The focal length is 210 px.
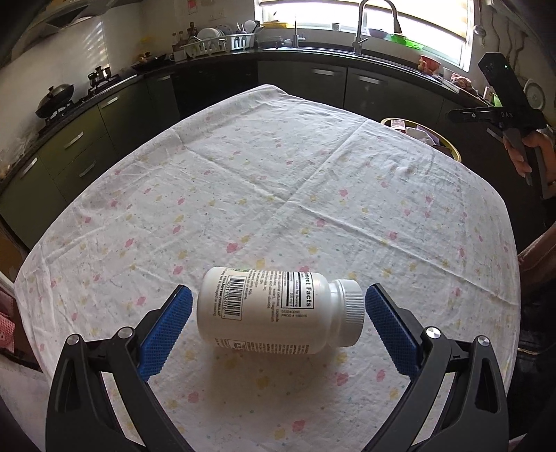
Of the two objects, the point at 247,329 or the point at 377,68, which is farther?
the point at 377,68

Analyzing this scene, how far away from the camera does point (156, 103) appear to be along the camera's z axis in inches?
44.07

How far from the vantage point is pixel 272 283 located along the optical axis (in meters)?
0.102

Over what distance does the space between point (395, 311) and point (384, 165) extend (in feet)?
0.714

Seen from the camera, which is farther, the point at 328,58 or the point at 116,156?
the point at 116,156

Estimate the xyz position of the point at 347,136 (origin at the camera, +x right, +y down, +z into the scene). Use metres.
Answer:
(0.107, -0.138, 0.286)

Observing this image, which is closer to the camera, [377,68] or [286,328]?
[286,328]

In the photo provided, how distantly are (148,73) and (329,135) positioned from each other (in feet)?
4.684

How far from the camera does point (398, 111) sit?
0.660 meters

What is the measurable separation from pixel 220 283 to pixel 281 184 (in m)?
0.140

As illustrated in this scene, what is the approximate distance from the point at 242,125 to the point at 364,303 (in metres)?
0.313

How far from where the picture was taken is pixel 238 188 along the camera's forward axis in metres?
0.214

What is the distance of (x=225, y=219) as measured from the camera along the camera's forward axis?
0.187 meters

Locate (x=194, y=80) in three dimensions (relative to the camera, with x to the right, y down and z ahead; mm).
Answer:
(-448, -825, 911)

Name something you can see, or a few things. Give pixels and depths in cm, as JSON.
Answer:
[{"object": "bin", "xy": [447, 144], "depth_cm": 41.1}, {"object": "flowered tablecloth", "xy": [278, 195], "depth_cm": 20.6}, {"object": "white pill bottle", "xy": [278, 309], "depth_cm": 9.3}]

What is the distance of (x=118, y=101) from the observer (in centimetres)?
88.1

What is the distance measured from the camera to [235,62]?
0.769 metres

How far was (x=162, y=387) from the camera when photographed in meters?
0.098
